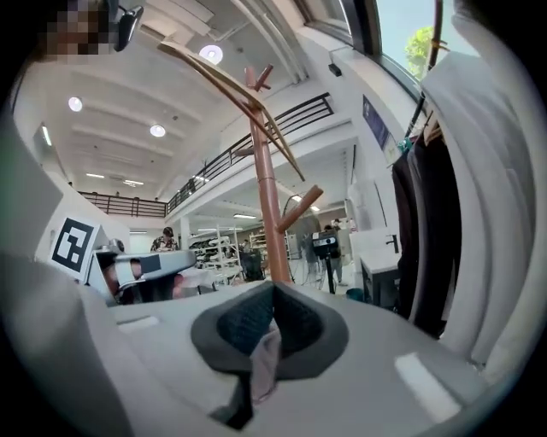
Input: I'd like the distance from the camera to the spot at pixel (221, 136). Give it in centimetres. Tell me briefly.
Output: Roughly 349cm from the viewpoint.
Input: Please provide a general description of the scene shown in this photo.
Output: The photo is a wide fisheye view of a large, bright indoor space with an upper level bordered by railings. A wooden stand with angled pegs rises in the centre, and garments hang on the right near a window. People and equipment are visible in the background, and part of a dark gripper holding fabric appears in the foreground.
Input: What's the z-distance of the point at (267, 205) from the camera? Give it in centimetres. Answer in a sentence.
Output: The depth is 21cm.
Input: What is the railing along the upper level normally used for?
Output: It is normally used to prevent people from falling off the edge.
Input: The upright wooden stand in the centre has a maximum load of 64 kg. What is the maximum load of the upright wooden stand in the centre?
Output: 64 kg.
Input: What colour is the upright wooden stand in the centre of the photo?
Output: The upright wooden stand is reddish-brown.
